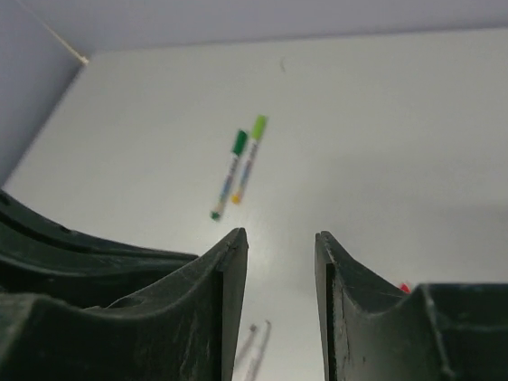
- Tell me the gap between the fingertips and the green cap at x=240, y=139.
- about 39.0 centimeters
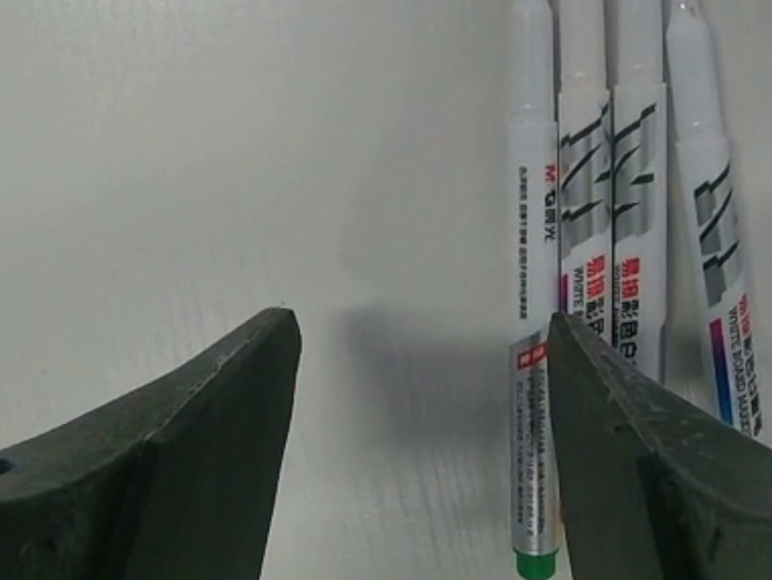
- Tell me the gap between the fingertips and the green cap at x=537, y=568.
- about 6.2 centimeters
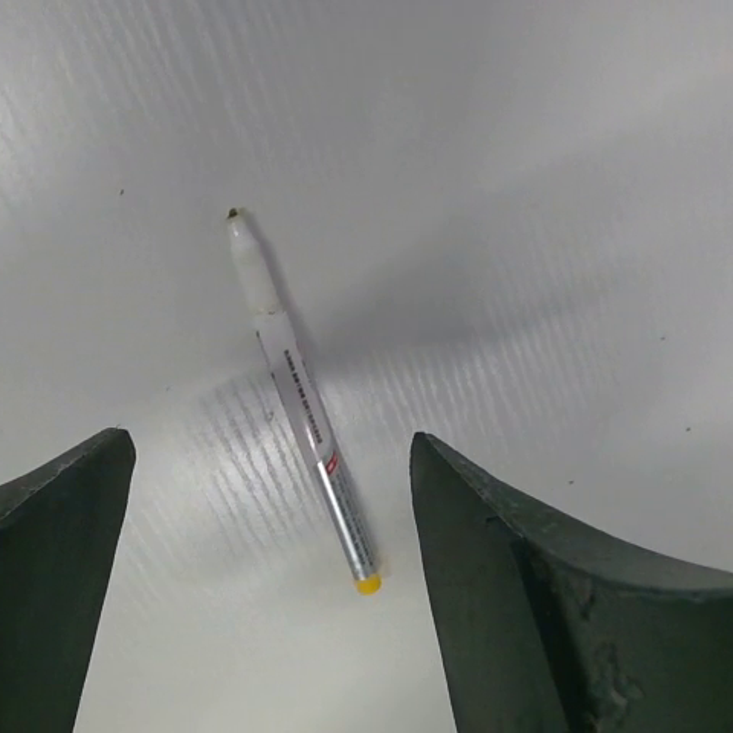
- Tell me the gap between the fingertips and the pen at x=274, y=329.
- about 3.8 centimeters
